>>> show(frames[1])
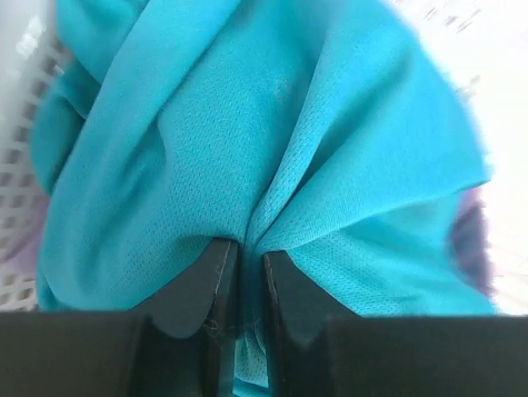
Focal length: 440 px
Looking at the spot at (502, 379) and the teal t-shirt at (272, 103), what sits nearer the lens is the spot at (502, 379).
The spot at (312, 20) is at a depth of 0.153 metres.
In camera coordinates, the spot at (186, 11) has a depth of 0.148 metres.
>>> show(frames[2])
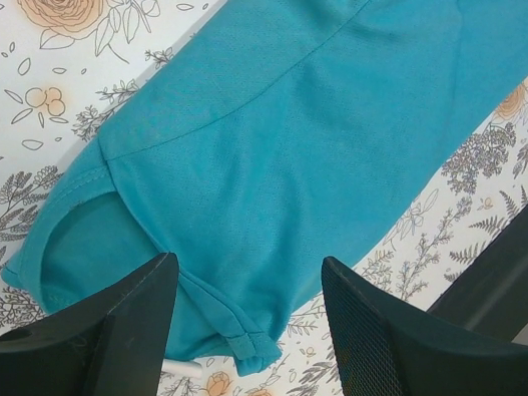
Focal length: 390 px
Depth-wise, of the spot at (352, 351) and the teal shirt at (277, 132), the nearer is the spot at (352, 351).
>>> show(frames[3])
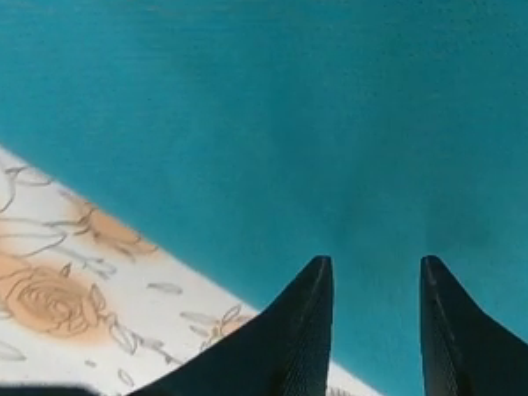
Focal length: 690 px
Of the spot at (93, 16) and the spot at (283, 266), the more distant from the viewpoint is the spot at (283, 266).
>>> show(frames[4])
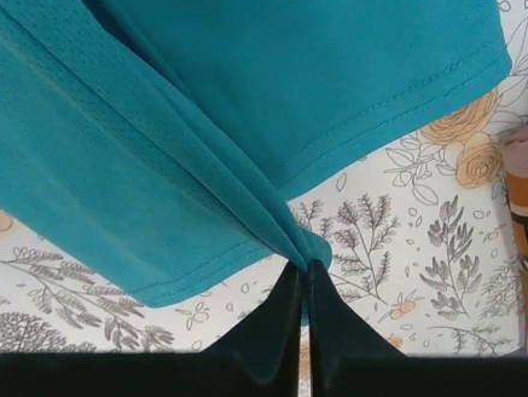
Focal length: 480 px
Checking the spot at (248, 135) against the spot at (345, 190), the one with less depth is the spot at (248, 135).
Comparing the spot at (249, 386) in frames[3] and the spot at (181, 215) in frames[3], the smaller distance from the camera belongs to the spot at (249, 386) in frames[3].
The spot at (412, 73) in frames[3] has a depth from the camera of 0.140 metres.
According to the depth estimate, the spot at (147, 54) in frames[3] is 0.149 metres from the camera.
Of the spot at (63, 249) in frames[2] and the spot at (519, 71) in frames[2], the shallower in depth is the spot at (63, 249) in frames[2].
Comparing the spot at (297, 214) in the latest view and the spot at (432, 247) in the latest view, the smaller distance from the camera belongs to the spot at (297, 214) in the latest view.
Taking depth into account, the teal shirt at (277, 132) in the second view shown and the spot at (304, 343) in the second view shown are 0.160 metres apart.
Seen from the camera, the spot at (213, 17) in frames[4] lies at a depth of 0.159 metres.
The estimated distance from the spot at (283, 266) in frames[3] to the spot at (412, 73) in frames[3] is 0.064 metres.
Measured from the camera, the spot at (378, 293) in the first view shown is 0.150 metres away.
